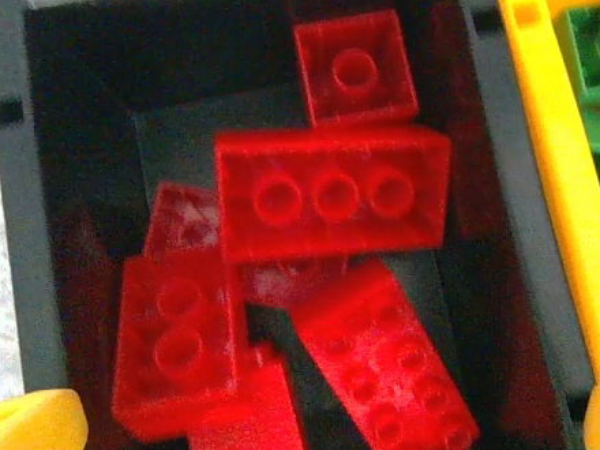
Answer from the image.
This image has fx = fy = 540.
Is the black container located at (6, 161) still farther away than 6.7 centimetres along the line the tool tip is pointing?
(A) Yes
(B) No
B
aligned with the black container located at (6, 161) within 4.7 centimetres?
(A) Yes
(B) No
B
